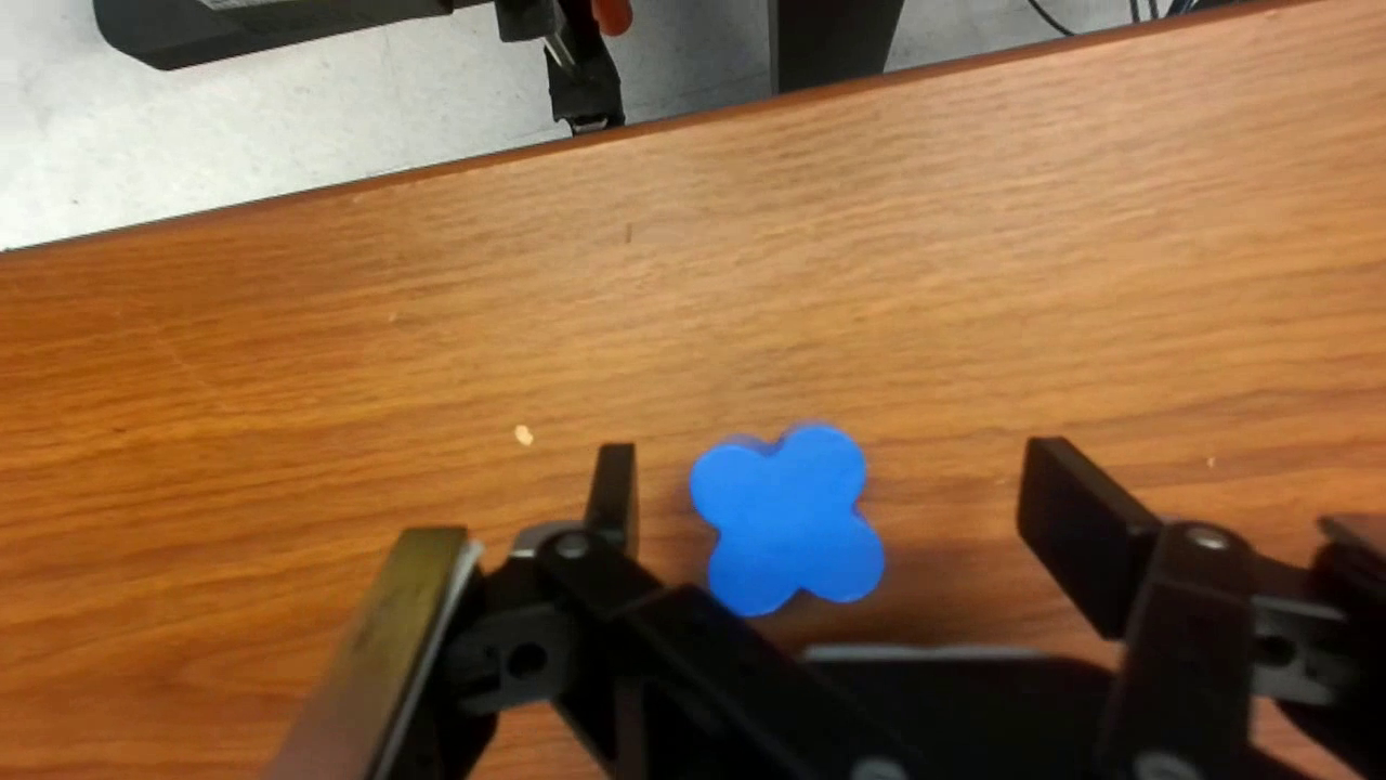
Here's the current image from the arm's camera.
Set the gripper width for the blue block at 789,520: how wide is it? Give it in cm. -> about 3.0 cm
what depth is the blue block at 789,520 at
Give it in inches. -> about 6.6 in
